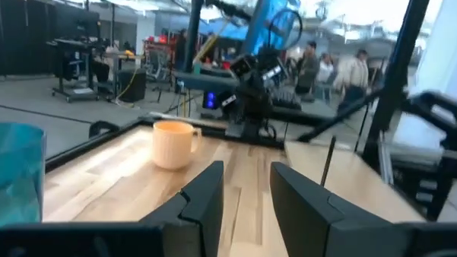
Prompt: If the mug at x=173, y=152 and the teal tumbler at x=1, y=142 were towed in a line straight toward the camera, would the teal tumbler at x=1, y=142 be in front?
Response: Yes.

Prompt: Exchanging the teal tumbler at x=1, y=142 with the mug at x=173, y=152, does the mug at x=173, y=152 travel toward the image's right or left side?
Response: Left.

Prompt: If the teal tumbler at x=1, y=142 were packed so it is in the same image column as the mug at x=173, y=152, would that mean pushing it right?
Response: Yes.

Prompt: Suppose someone stood far beyond both objects, looking straight back toward the camera. Which would be farther from them, the teal tumbler at x=1, y=142 or the mug at x=173, y=152?
Response: The teal tumbler.

